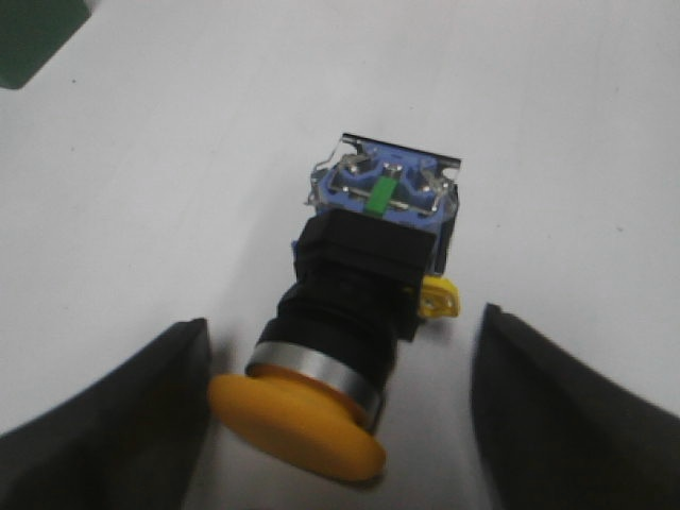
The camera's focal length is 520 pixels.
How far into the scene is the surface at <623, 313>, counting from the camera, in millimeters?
approx. 138 millimeters
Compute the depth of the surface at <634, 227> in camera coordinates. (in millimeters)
approx. 151 millimeters
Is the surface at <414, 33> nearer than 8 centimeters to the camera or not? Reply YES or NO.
NO
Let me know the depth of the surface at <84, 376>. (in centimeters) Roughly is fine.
approx. 14 centimeters
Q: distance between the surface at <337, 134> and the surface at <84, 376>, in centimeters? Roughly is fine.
approx. 11 centimeters
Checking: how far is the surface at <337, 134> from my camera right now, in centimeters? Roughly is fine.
approx. 18 centimeters
